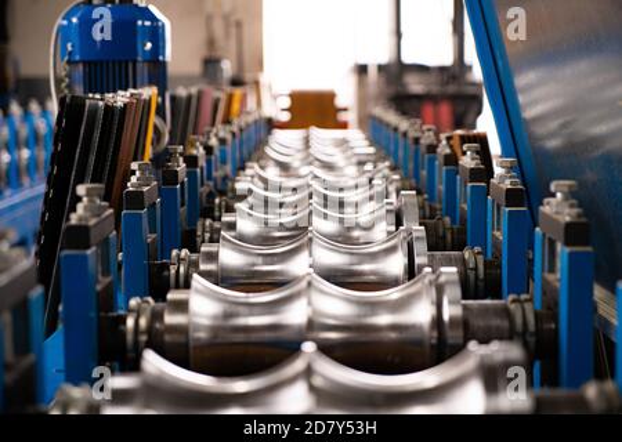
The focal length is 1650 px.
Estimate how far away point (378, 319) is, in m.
1.611
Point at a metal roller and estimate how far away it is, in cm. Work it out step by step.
Position in the image: (314, 388)
Edges: (57, 401), (530, 397)
Size in the image = sqrt((530 - 57)^2 + (401 - 397)^2) = 473 px
Real size ≈ 40.8 cm
Distance from the camera = focal length * real size / size in the image = 1650 * 40.8 / 473 = 142.3 cm
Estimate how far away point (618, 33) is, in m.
1.934
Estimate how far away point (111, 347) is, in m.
1.675
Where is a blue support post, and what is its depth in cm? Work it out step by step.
Position in the image: (577, 316)
Edges: (575, 387), (577, 247)
Size in the image = sqrt((577 - 575)^2 + (387 - 247)^2) = 140 px
Real size ≈ 13.6 cm
Distance from the camera = focal length * real size / size in the image = 1650 * 13.6 / 140 = 160.3 cm
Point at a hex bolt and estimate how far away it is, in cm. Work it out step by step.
Position in the image: (89, 202)
Edges: (82, 221), (97, 184)
Size in the image = sqrt((97 - 82)^2 + (221 - 184)^2) = 40 px
Real size ≈ 4.1 cm
Distance from the camera = focal length * real size / size in the image = 1650 * 4.1 / 40 = 169.1 cm
